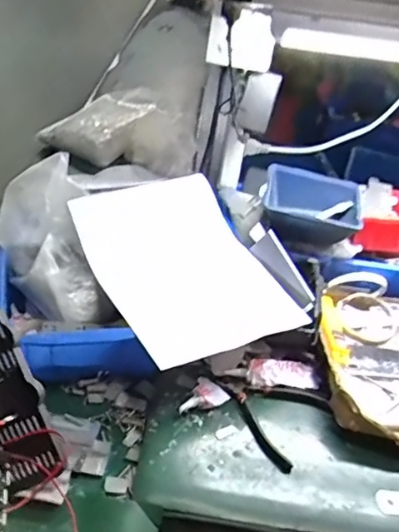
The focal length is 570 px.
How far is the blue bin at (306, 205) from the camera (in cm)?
83.6
